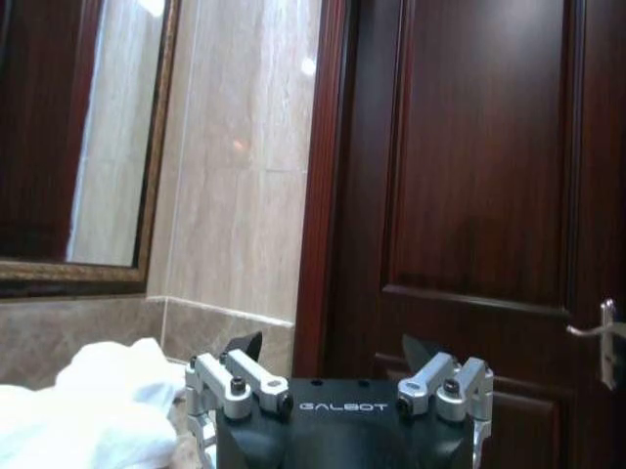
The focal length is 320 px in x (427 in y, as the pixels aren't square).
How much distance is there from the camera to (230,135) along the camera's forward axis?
89.0 cm

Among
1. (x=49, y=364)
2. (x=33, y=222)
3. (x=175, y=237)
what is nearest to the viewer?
(x=49, y=364)

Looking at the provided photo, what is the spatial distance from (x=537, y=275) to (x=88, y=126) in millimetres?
1285

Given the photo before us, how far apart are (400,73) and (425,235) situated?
1.138 feet

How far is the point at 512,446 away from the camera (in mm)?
758

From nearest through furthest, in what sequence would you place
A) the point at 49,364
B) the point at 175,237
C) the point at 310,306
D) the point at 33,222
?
the point at 49,364 → the point at 310,306 → the point at 175,237 → the point at 33,222

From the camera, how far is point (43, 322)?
567 millimetres

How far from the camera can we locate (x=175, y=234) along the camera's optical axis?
892 mm

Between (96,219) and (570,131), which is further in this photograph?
(96,219)

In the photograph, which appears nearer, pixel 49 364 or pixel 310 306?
pixel 49 364

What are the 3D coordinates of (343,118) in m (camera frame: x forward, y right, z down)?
(0.830, 0.069, -0.233)

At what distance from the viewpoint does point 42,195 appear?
1081 millimetres

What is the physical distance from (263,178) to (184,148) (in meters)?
0.258

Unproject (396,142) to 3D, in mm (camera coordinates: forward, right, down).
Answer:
(876, 218, -197)

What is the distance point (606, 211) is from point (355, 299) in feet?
2.006

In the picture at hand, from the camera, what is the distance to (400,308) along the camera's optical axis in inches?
32.97

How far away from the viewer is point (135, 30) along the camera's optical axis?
38.63 inches

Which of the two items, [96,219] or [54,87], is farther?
[54,87]

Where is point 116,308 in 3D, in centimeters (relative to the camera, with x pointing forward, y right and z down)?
(71.0, -44.7, 11.8)

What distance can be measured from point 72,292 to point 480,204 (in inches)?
36.18

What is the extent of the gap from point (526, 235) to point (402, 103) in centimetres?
40.5

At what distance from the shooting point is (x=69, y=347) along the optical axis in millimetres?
614

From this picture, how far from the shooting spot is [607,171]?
0.751 meters
